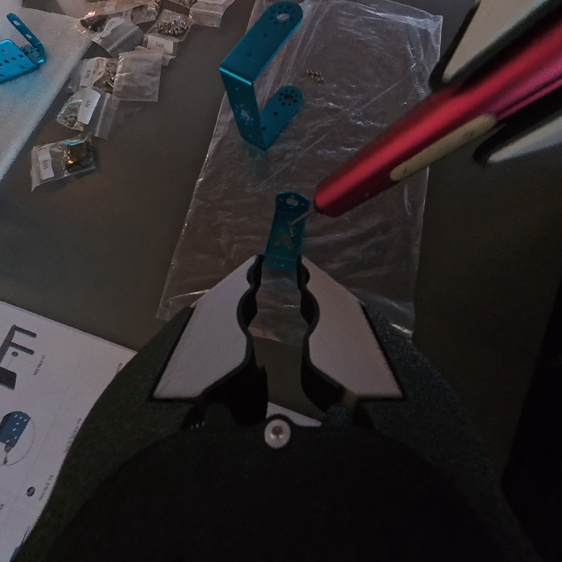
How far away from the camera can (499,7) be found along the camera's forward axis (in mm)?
52

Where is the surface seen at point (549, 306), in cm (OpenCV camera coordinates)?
(17.1, 1.7, 15.0)

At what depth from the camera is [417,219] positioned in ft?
0.559

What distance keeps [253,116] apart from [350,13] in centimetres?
16.4

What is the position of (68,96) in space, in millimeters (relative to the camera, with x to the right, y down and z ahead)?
(-205, -179, 228)

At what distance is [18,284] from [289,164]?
0.776 ft

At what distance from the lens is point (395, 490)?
0.143 feet

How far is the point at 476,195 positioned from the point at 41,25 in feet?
1.480

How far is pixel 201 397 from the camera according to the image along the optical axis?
0.205 feet

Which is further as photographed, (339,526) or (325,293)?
(325,293)

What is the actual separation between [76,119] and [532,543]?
440 mm

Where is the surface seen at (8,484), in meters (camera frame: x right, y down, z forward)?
(-0.180, 0.134, 0.155)

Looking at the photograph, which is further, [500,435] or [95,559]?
[500,435]

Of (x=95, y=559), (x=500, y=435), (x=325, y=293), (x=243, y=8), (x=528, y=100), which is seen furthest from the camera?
(x=243, y=8)

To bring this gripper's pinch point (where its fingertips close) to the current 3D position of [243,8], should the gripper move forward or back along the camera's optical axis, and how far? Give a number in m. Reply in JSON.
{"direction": "forward", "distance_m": 0.079}

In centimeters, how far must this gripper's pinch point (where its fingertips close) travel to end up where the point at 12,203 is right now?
24.6

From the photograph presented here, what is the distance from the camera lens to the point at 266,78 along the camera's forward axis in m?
0.210

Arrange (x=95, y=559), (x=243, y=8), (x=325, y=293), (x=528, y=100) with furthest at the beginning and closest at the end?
(x=243, y=8)
(x=325, y=293)
(x=528, y=100)
(x=95, y=559)

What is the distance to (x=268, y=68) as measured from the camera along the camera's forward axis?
213 mm

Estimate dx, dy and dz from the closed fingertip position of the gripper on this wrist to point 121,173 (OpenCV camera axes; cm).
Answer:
(-13.8, -7.8, 5.0)

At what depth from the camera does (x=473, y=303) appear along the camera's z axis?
155 millimetres

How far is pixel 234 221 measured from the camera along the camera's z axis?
18.3 centimetres

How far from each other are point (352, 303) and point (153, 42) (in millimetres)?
315

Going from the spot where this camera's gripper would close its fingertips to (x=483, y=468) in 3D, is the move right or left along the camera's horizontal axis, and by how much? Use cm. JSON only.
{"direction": "right", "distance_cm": 4.3}

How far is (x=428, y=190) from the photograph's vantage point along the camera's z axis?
0.174m

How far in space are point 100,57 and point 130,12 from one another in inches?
2.44

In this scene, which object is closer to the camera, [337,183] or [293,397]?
[337,183]
